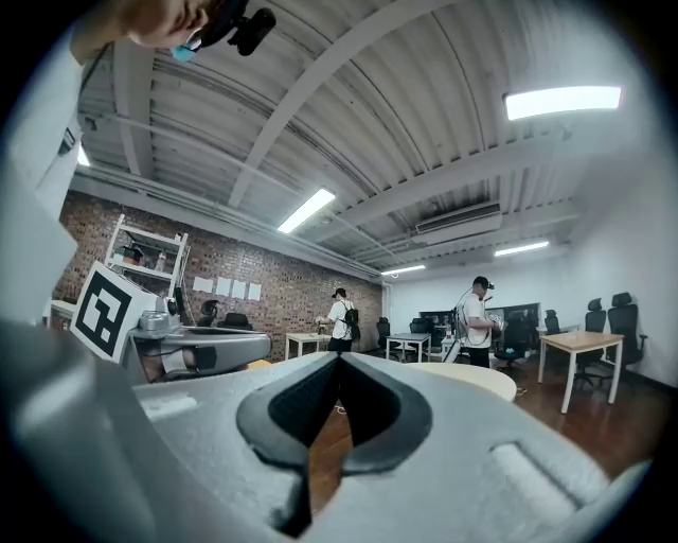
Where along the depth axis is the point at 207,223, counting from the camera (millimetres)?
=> That's 2170 millimetres.
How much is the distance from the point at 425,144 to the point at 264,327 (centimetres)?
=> About 368.7 centimetres, straight-line.
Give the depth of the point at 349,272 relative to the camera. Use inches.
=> 182.6 inches from the camera.
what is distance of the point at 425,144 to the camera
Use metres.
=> Looks like 1.402 metres.
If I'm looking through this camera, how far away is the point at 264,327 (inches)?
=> Close to 107.8 inches.
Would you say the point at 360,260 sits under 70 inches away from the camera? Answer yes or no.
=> no
